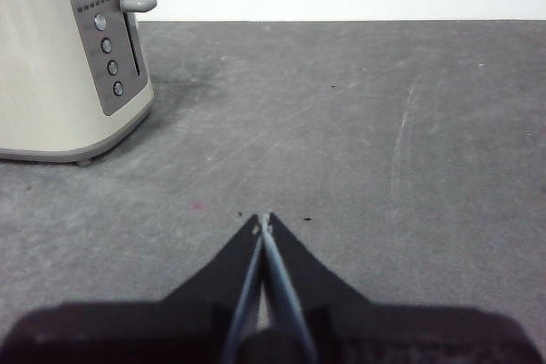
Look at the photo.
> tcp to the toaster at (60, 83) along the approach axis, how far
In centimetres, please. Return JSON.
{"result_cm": 22.9}
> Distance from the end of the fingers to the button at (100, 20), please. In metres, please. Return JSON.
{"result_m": 0.303}
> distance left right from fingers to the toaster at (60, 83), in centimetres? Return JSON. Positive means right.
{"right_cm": -16.7}
